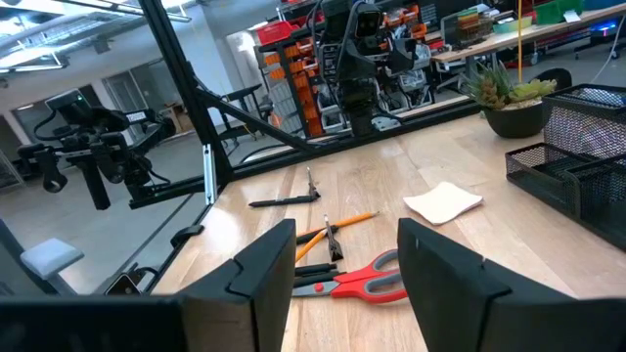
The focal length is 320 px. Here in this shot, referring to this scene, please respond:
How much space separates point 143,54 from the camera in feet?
15.234

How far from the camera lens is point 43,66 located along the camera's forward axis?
437.6 cm

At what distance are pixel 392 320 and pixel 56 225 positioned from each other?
14.489 ft

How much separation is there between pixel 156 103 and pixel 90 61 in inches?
39.55

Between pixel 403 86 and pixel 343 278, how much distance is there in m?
2.062

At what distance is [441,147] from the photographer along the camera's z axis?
598 millimetres

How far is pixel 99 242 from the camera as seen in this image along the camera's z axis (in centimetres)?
285.9

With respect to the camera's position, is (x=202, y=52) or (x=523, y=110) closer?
(x=523, y=110)

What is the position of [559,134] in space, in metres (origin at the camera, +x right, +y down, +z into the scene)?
(0.319, -0.056, 0.404)

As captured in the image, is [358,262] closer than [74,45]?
Yes

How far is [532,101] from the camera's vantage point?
0.495 m

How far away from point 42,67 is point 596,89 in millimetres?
5917

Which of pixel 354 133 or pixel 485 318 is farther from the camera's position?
pixel 354 133

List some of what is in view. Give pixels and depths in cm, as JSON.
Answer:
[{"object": "scissors", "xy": [357, 282], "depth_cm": 32.5}]

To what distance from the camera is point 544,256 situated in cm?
29.3

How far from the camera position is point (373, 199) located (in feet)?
1.617

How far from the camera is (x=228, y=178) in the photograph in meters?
0.786

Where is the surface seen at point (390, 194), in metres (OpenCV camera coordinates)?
(0.121, 0.026, 0.493)
